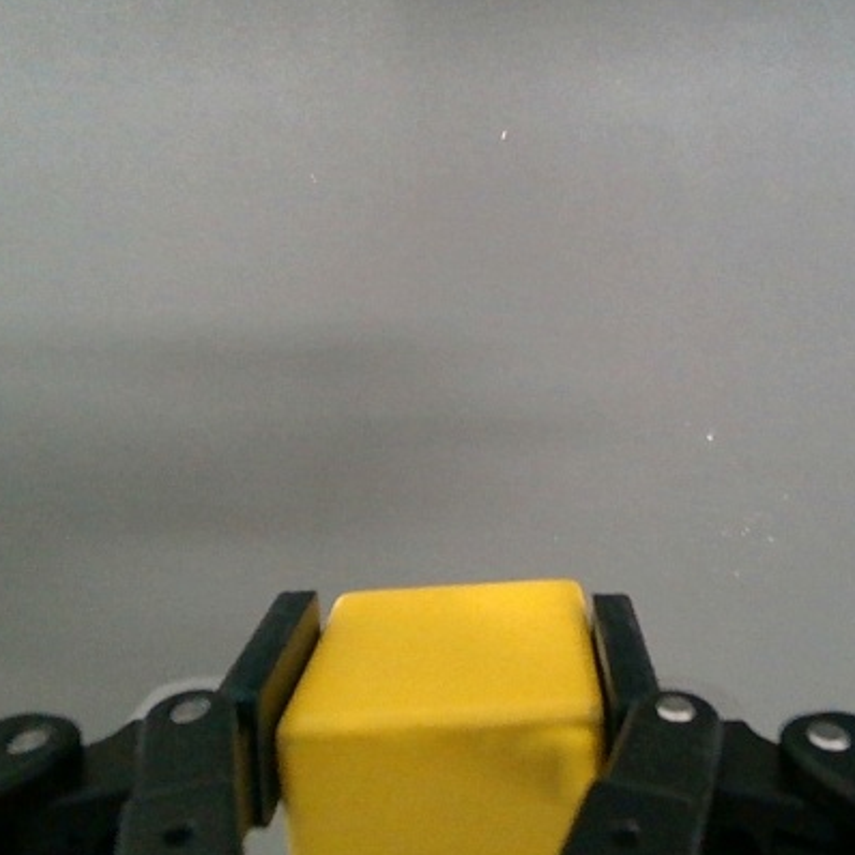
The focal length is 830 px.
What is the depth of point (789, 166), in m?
0.501
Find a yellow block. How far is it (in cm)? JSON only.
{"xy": [439, 737], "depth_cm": 12.1}
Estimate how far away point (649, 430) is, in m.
0.549
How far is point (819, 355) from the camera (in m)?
0.530
